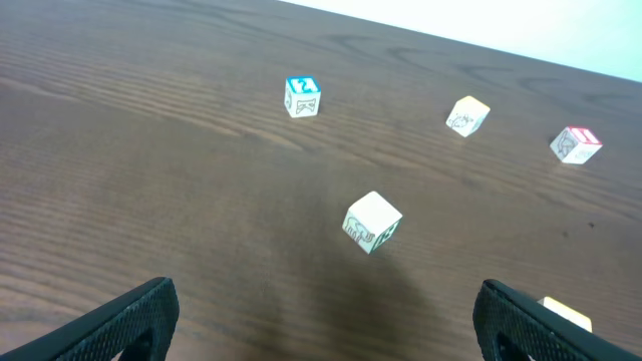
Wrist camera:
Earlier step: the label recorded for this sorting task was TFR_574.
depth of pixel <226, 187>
10.7 inches
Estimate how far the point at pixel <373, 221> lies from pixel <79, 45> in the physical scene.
15.3 inches
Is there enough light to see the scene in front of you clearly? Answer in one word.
Yes
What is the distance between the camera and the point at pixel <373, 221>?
9.2 inches
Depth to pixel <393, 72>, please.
17.4 inches
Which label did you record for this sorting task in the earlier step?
The label recorded for this sorting task was TFR_574.
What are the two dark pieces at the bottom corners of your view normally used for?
They are normally used for gripping and holding objects.
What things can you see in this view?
I can see five small cubes on a brown wooden surface, with two dark gripper fingers at the bottom corners.
